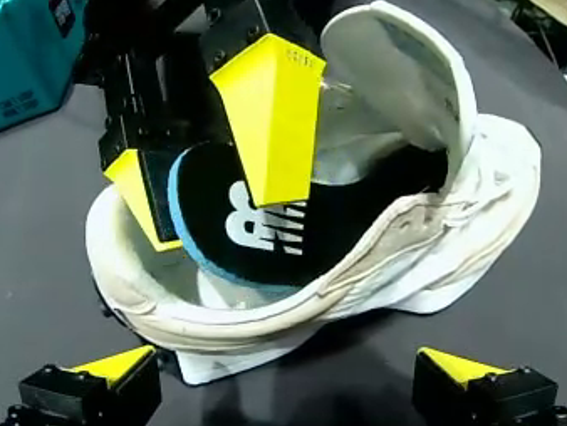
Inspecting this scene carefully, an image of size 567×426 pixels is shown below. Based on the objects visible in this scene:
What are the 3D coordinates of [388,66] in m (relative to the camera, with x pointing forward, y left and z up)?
(0.118, -0.037, 0.054)

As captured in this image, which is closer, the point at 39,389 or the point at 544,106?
the point at 39,389

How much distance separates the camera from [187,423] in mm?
176

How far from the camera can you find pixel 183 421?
0.579 ft

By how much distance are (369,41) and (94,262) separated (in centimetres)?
12.5

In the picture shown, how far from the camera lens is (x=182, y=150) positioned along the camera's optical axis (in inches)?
4.66

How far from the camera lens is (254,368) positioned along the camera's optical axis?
19.2 centimetres

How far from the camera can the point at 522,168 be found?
0.184 meters

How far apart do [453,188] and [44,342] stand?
0.269 m

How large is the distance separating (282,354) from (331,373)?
0.030 metres

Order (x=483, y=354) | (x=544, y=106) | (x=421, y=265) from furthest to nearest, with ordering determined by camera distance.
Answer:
(x=544, y=106), (x=483, y=354), (x=421, y=265)

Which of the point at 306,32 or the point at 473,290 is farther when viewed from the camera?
the point at 473,290

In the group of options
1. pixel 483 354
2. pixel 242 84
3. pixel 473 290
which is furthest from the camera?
pixel 473 290

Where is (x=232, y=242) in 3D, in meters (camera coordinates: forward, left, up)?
(0.104, 0.015, -0.009)

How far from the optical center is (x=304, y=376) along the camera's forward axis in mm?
189

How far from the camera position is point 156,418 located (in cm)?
17.7

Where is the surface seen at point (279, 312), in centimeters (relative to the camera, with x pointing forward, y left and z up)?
(12.6, 0.2, -3.6)

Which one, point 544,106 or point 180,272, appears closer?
point 180,272

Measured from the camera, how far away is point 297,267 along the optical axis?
0.119 m

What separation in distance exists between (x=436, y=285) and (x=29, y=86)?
1.321 feet

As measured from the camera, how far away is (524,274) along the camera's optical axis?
21.1 centimetres

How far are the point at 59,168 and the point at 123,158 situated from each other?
0.751ft

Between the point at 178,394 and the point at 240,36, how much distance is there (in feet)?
0.624
